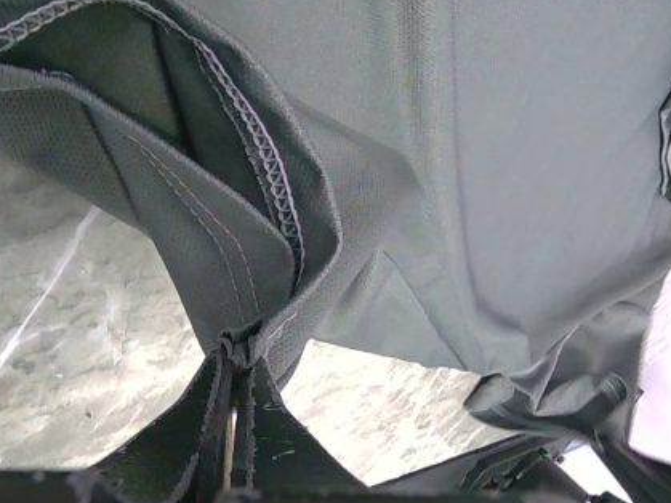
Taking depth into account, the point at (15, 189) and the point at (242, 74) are 6.4 cm apart.
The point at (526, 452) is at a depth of 59.3 cm.
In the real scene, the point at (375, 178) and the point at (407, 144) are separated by 1.7 cm, point to point.
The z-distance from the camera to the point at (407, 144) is 23.3 cm.
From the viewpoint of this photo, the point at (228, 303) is 16.5 cm away.
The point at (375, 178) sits 23.2 cm from the camera.
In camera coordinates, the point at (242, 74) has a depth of 15.4 cm.
